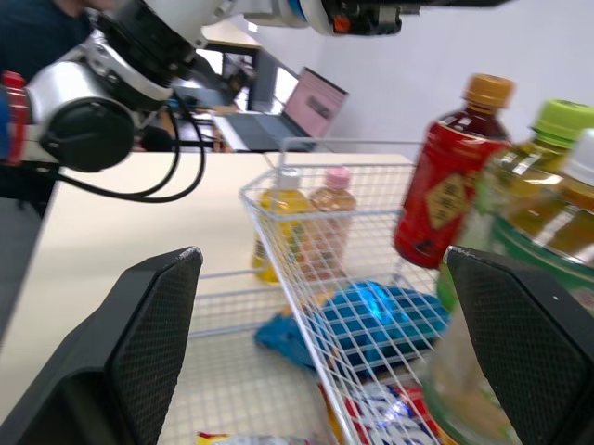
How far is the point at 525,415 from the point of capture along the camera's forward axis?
70 millimetres

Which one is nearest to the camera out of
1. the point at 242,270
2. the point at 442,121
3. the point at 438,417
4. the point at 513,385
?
the point at 513,385

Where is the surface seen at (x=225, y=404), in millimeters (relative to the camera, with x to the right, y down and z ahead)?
(-63, 160, 320)

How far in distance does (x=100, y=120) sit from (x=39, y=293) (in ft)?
0.839

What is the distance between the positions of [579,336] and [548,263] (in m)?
0.107

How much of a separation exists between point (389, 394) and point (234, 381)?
0.147m

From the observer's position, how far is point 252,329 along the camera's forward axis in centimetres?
39.6

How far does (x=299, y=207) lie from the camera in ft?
1.296

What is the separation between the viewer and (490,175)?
8.73 inches

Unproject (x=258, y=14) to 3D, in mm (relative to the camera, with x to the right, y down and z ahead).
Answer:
(-28, -154, 264)

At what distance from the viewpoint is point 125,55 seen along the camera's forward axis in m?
0.252

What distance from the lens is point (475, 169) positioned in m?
0.251

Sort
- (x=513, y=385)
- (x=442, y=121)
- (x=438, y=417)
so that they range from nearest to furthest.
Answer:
(x=513, y=385), (x=438, y=417), (x=442, y=121)

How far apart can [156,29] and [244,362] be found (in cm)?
29.8

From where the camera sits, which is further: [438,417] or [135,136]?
[135,136]

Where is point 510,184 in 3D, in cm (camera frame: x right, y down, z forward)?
(12.1, -2.3, 20.4)

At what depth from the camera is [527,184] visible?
193 mm

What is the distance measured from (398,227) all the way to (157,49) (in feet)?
0.758

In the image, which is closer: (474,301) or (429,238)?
(474,301)

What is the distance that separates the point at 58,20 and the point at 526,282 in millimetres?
1201

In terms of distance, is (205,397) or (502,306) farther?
(205,397)

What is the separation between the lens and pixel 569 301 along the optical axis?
6.9 centimetres

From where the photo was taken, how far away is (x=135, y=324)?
6.4cm
